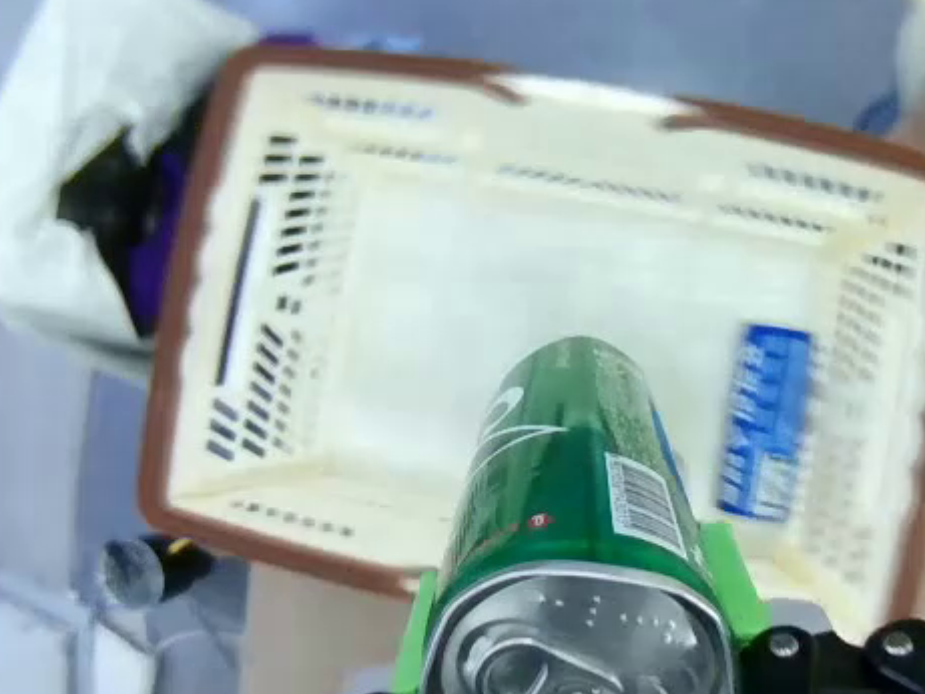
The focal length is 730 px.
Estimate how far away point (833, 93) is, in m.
1.389
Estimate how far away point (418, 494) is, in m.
0.518
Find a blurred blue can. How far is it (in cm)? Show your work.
Position in the image: (765, 424)
Edge pixels: (750, 520), (780, 328)
Apparent size = √((780 - 750)² + (520 - 328)²) = 194 px
Actual size ≈ 12.9 cm
Depth = focal length · actual size / apparent size = 730 · 12.9 / 194 = 48.5 cm
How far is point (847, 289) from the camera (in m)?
0.466
